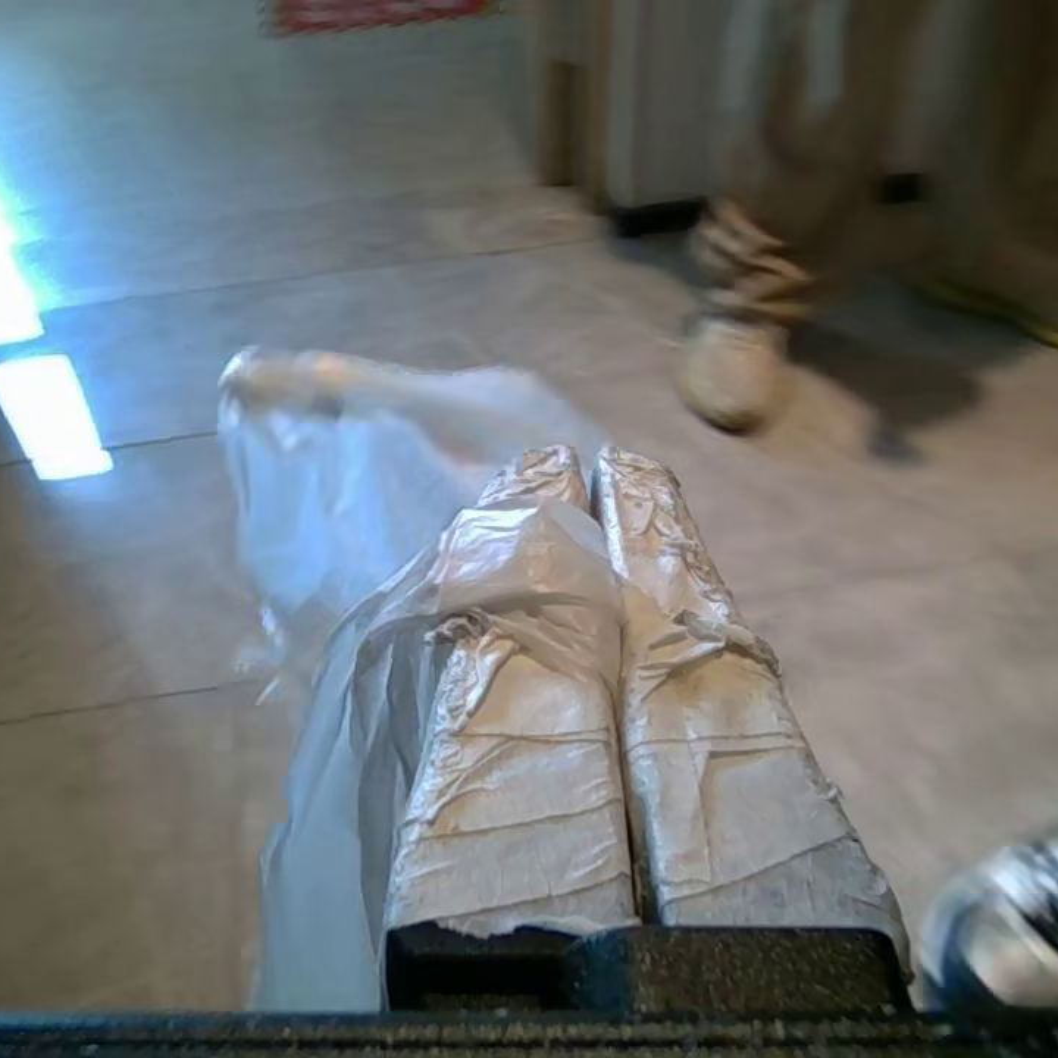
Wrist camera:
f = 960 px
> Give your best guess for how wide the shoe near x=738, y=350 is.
12.5 cm
